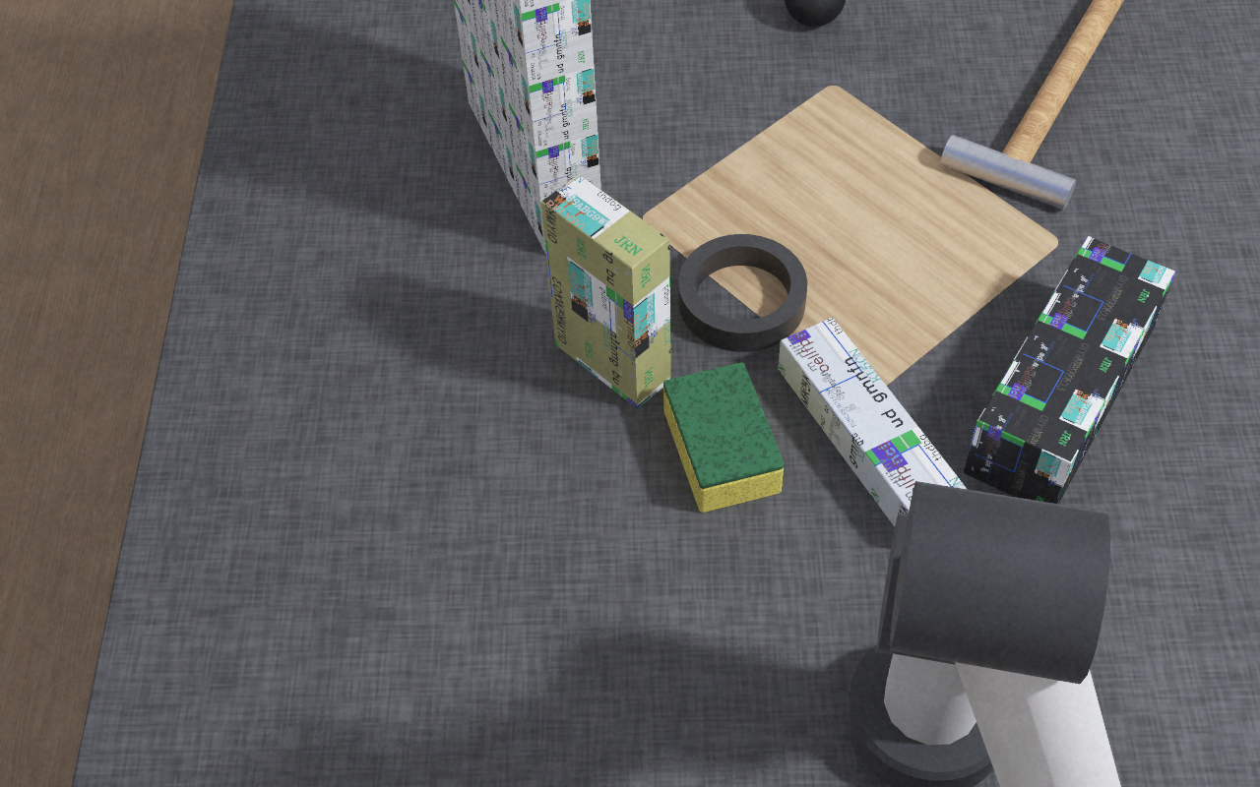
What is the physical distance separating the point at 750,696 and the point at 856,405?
0.766 feet

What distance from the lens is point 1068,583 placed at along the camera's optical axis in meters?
0.715

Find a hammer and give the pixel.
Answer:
[1037,122]

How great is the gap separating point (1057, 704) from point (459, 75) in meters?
0.886

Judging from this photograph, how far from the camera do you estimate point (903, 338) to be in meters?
1.266

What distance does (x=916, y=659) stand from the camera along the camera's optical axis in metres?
0.957

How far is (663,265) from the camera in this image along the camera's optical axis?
3.702 ft

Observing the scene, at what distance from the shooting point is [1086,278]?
3.964 ft

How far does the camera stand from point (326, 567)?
1.159 metres

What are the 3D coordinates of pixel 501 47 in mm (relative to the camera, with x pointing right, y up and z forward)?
(-98, 263, 1219)

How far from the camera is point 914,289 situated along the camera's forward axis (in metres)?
1.295

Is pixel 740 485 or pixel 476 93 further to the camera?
pixel 476 93

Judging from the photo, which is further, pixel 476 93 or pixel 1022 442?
pixel 476 93

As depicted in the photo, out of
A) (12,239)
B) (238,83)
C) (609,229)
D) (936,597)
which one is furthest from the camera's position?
(12,239)

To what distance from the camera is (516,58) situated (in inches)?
46.51

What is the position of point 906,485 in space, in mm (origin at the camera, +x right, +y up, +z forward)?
(197, -66, 1141)

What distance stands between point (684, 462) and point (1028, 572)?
49.3 centimetres

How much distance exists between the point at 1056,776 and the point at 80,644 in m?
1.489
